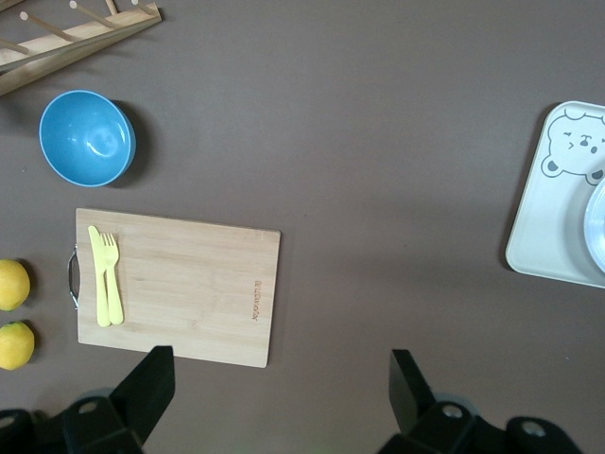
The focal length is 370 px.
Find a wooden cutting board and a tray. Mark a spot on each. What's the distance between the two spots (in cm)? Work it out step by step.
Wooden cutting board: at (196, 281), depth: about 60.0 cm
Tray: at (546, 245), depth: about 57.6 cm
Offset in the image plane: about 56.5 cm
Depth offset = 60.0 - 57.6 = 2.4 cm
Distance = sqrt(offset in the image plane^2 + depth offset^2) = sqrt(56.5^2 + 2.4^2) = 56.6 cm
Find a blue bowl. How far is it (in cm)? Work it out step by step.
Location: (87, 136)
Edge pixels: (54, 170), (117, 107)
Size in pixels = sqrt((117 - 54)^2 + (170 - 107)^2) = 89 px
Actual size: about 13.4 cm
Distance = focal length * actual size / size in pixels = 370 * 13.4 / 89 = 55.7 cm
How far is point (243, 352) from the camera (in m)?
0.625
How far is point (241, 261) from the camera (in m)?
0.590
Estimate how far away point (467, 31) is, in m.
0.525
